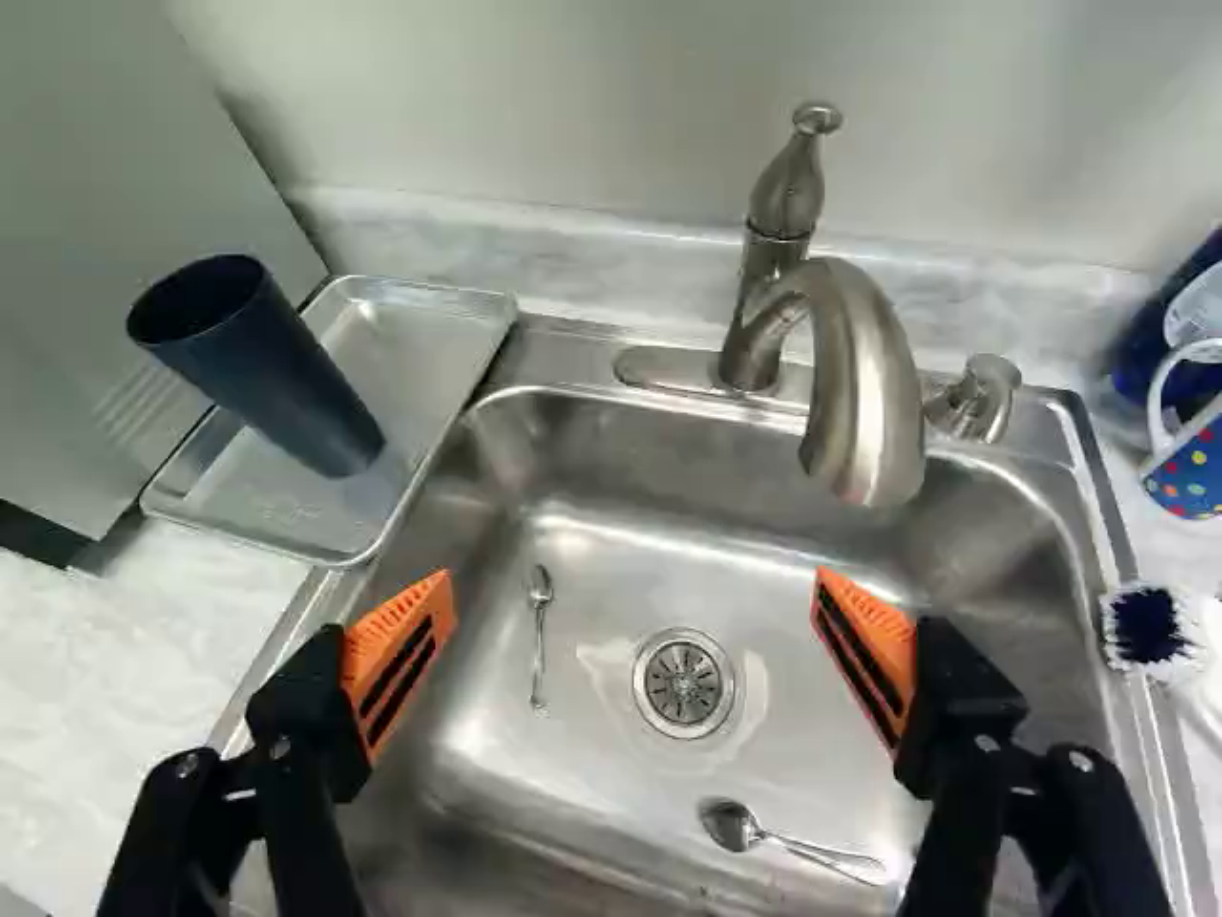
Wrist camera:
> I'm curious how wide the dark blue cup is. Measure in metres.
0.08 m
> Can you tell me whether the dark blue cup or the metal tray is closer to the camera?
The dark blue cup
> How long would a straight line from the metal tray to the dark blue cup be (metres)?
0.16 m
